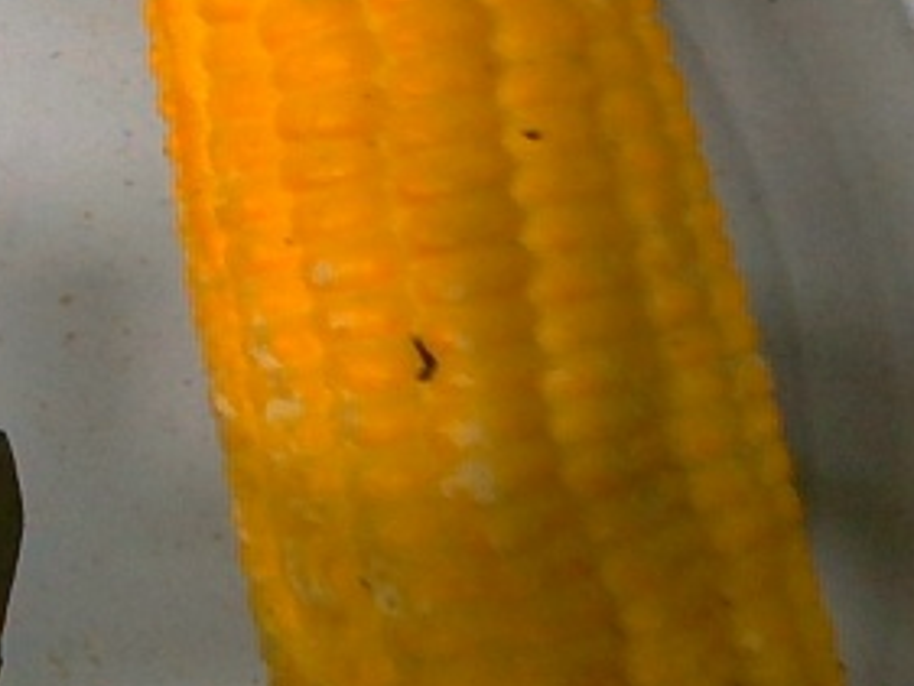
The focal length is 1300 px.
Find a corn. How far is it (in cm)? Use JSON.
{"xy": [541, 616], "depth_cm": 9.2}
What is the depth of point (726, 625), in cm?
9.4
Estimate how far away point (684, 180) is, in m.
0.100
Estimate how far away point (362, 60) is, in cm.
9.5
